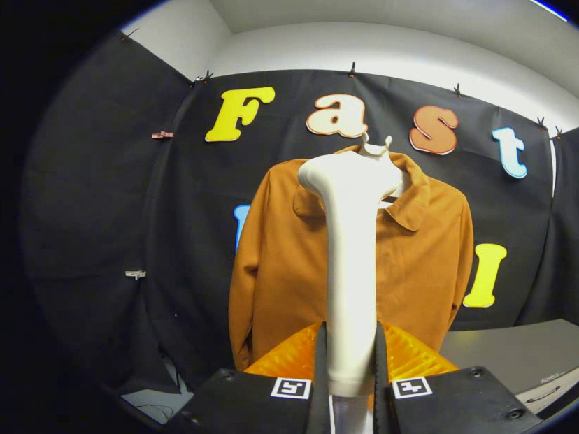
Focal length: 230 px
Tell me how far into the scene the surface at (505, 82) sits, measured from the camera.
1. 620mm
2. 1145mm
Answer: 1
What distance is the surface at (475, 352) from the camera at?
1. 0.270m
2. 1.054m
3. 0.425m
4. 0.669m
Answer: 1
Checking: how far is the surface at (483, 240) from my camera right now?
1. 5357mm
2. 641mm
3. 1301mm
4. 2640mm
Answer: 2
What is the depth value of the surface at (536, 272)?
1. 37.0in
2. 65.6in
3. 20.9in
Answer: 3
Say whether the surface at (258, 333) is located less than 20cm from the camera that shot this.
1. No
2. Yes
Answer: 1
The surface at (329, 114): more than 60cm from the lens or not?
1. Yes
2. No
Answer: 1
